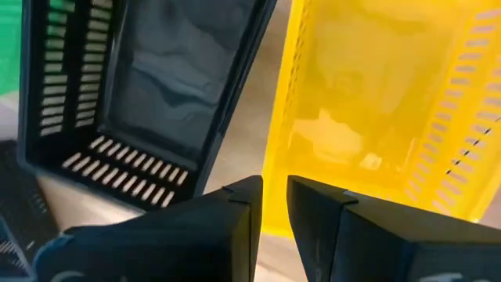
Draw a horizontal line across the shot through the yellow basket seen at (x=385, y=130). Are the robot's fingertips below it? Yes.
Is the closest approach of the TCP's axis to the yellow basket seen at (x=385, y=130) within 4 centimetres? no
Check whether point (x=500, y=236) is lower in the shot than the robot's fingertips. Yes.
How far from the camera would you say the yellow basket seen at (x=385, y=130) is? 19.0 centimetres from the camera.
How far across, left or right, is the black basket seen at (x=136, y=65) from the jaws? My estimate is 10.3 centimetres to the left.
